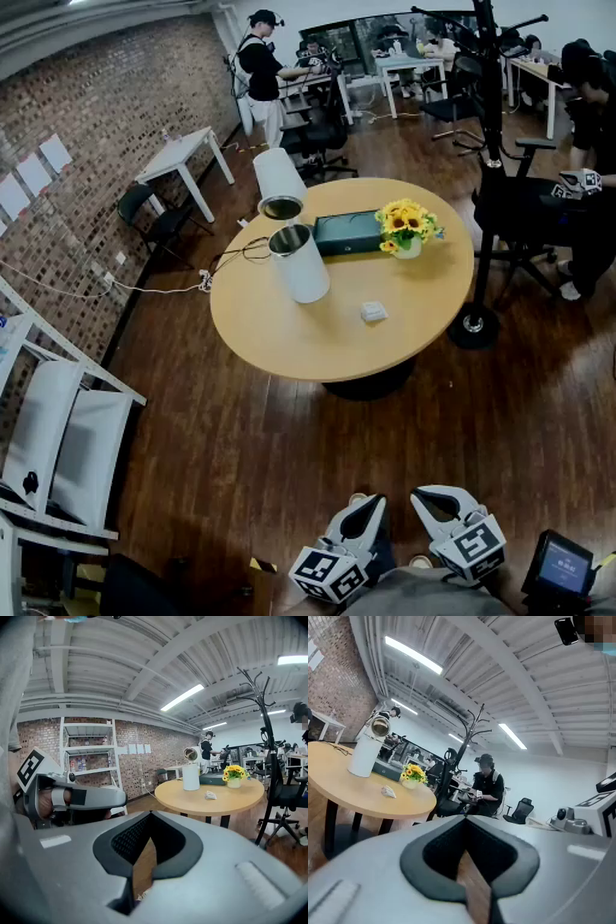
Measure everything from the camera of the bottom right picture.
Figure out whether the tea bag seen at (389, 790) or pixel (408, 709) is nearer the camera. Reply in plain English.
The tea bag seen at (389, 790), by the look of it.
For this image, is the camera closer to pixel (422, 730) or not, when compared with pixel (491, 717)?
no
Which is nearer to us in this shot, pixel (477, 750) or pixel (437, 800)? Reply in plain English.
The nearer one is pixel (437, 800).
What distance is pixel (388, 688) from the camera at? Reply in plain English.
Close to 3.60 m.
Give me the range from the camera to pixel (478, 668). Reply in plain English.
It's 1.74 m away.
